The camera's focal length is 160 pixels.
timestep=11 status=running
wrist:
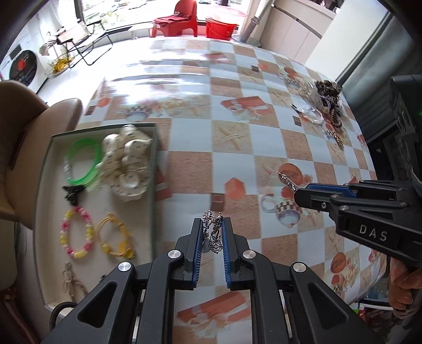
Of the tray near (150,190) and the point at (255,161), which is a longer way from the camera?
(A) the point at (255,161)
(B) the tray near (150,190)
A
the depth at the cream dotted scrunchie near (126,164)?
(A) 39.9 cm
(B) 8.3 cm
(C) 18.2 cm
C
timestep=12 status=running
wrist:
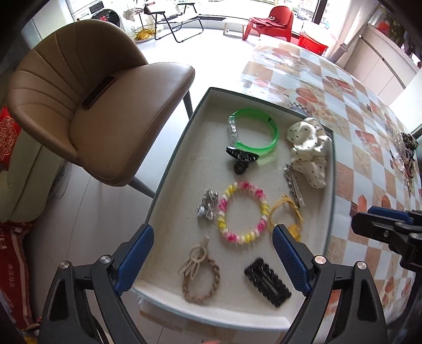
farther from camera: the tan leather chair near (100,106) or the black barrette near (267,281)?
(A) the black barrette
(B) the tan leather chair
B
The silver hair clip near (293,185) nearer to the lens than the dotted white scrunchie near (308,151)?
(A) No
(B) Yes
A
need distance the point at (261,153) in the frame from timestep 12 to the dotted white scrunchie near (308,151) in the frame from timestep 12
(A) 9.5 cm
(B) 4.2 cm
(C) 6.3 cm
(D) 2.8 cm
C
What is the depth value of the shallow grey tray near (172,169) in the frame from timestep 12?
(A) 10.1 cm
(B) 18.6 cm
B
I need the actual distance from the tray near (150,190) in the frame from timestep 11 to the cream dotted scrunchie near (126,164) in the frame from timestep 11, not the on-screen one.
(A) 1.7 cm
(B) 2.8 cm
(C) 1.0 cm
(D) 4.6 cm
D
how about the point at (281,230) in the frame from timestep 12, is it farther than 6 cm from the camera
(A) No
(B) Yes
B
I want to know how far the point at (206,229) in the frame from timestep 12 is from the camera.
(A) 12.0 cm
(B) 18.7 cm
B
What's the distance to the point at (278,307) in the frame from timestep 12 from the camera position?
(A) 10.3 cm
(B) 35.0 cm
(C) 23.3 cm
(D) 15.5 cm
D
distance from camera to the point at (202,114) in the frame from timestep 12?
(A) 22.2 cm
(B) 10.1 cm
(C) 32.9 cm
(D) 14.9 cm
A
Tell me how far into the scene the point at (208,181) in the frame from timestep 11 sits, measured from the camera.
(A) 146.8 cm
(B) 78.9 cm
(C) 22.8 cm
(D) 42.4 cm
C
